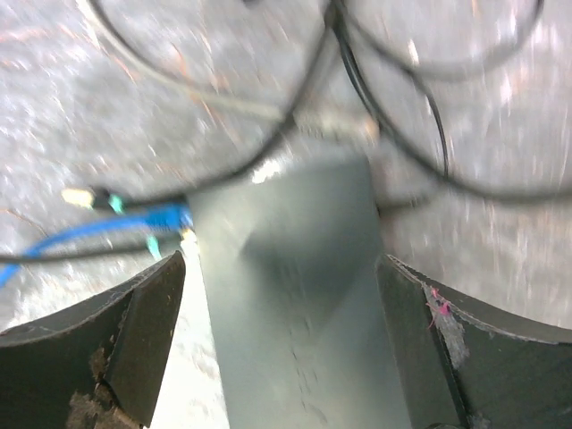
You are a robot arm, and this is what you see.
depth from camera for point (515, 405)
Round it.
6 cm
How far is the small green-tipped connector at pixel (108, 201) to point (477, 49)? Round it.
23 cm
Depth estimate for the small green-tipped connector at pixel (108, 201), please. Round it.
23 cm
